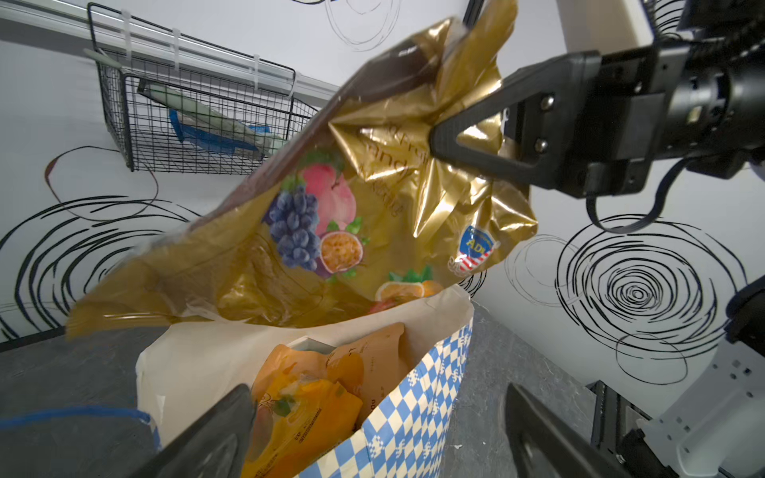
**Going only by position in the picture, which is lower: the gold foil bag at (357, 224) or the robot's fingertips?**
the robot's fingertips

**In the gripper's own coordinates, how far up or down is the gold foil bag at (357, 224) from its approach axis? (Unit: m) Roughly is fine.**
up 0.02 metres

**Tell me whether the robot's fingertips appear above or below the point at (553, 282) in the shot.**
below

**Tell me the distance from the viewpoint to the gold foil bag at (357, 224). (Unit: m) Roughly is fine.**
~0.17 metres

